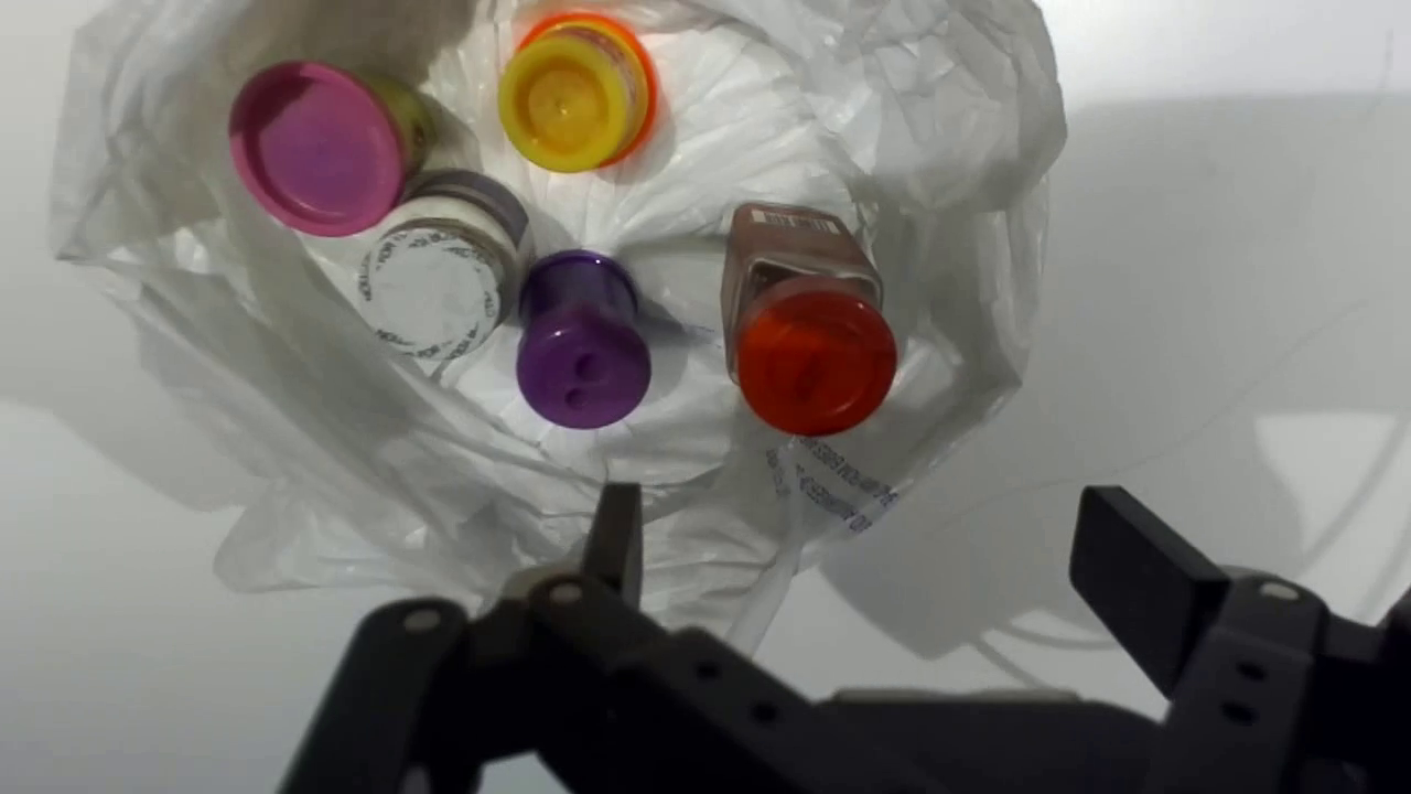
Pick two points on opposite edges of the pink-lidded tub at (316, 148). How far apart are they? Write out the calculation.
Physical size ≈ 5.1 cm
Opposite edges: (312, 235), (344, 71)
Size in pixels = √((344 − 312)² + (235 − 71)²) = 167 px
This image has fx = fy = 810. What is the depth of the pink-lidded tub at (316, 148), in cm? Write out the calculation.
Depth = focal length × physical size ÷ size in pixels = 810 × 5.1 ÷ 167 = 24.7 cm
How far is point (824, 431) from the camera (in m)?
0.216
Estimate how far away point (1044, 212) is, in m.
0.236
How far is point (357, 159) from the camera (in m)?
0.245
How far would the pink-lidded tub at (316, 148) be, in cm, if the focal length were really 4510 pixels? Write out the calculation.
Depth = focal length × physical size ÷ size in pixels = 4510 × 5.1 ÷ 167 = 137.7 cm
